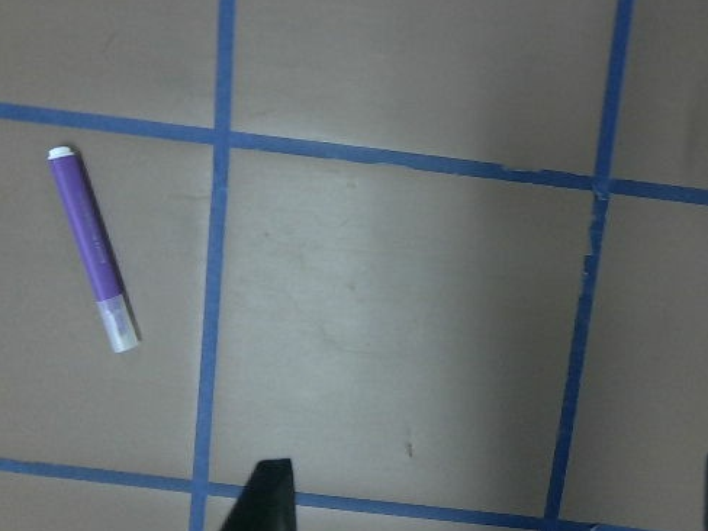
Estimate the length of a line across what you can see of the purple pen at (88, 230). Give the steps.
True size ≈ 13.4 cm
Opposite edges: (60, 147), (129, 349)
Size in the image = √((129 - 60)² + (349 - 147)²) = 213 px
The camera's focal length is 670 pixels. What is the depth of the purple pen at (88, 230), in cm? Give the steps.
Depth = focal length · true size / size in the image = 670 · 13.4 / 213 = 42.2 cm
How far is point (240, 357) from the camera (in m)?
0.446
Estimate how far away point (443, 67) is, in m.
0.416
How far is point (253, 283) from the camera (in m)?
0.438
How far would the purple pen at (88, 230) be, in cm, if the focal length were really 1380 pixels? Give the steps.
Depth = focal length · true size / size in the image = 1380 · 13.4 / 213 = 86.8 cm
